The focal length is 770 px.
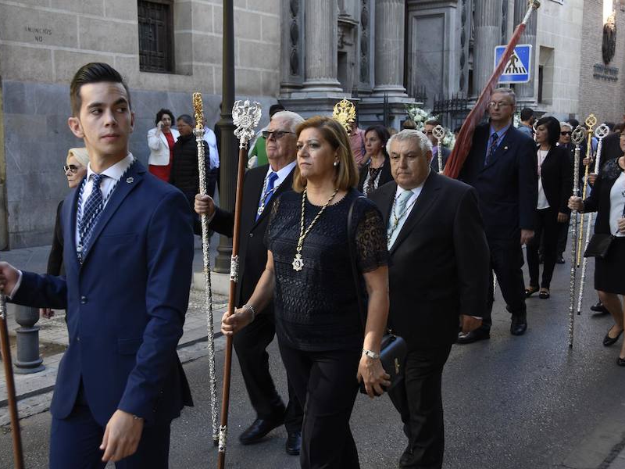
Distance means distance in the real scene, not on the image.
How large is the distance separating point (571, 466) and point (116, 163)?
3419 millimetres

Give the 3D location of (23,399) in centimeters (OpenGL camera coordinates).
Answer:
(-213, -121, -559)

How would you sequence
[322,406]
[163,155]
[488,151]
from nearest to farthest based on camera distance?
1. [322,406]
2. [488,151]
3. [163,155]

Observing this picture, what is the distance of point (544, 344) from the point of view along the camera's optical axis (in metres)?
7.36

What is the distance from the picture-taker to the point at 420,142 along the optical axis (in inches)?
179

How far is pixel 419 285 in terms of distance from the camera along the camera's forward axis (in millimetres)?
4416

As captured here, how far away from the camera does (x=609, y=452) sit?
488 centimetres

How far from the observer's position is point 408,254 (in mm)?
4430

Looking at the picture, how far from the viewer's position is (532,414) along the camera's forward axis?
553cm

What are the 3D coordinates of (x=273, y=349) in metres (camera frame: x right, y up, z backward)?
(-0.37, -1.07, -7.13)

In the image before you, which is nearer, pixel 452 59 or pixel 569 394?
pixel 569 394

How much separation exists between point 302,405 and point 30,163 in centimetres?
885

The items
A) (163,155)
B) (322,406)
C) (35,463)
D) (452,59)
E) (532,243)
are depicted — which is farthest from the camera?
(452,59)

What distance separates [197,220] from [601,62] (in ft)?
104

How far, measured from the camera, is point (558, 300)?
934 centimetres

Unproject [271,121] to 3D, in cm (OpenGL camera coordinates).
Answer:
(-26, 71, -482)

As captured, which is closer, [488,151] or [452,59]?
[488,151]

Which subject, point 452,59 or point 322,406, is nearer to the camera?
point 322,406

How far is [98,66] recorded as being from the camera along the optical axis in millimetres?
2731

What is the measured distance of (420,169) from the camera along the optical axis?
178 inches

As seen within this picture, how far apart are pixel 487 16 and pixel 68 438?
22619mm

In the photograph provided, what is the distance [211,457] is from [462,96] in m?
19.2

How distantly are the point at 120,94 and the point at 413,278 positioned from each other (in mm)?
2233
